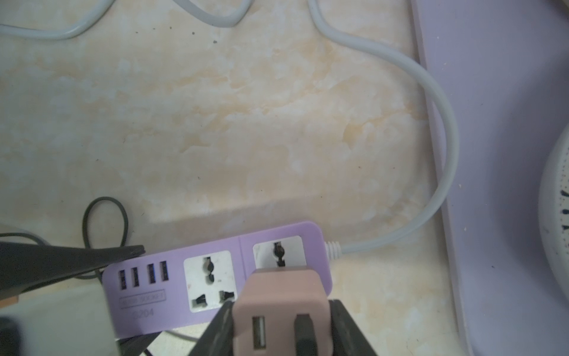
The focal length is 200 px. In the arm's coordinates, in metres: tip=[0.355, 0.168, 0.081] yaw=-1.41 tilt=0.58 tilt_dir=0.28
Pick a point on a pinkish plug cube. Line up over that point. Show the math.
Pinkish plug cube: pixel (282, 296)
Where the gripper would land: (283, 297)
Gap right in the picture ≈ 0.001 m
Gap up in the picture ≈ 0.008 m
Picture right, in the arm's axes = (cos(yaw), sin(yaw)) = (cos(-1.41), sin(-1.41)) = (0.160, -0.987)
Picture up, in the arm's axes = (-sin(yaw), cos(yaw)) = (0.987, 0.160)
Move = gap right × picture right + gap up × picture up = 0.001 × (0.160, -0.987) + 0.008 × (0.987, 0.160) = (0.008, 0.000) m
Target = tip + move = (0.355, 0.168) + (0.008, 0.000) = (0.363, 0.168) m
Distance to move = √(0.008² + 0.000²) = 0.008 m
Lined up before moving (within 0.02 m)? 0.008 < 0.02, so yes
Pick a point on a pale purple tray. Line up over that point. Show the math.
Pale purple tray: pixel (492, 123)
Where the gripper would land: (283, 297)
Gap right in the picture ≈ 0.158 m
Gap up in the picture ≈ 0.102 m
Picture right, in the arm's axes = (cos(yaw), sin(yaw)) = (cos(-1.41), sin(-1.41)) = (0.160, -0.987)
Picture up, in the arm's axes = (-sin(yaw), cos(yaw)) = (0.987, 0.160)
Move = gap right × picture right + gap up × picture up = 0.158 × (0.160, -0.987) + 0.102 × (0.987, 0.160) = (0.126, -0.140) m
Target = tip + move = (0.355, 0.168) + (0.126, -0.140) = (0.481, 0.028) m
Distance to move = √(0.126² + (-0.140)²) = 0.188 m
Lined up before moving (within 0.02 m)? 0.188 ≥ 0.02, so no
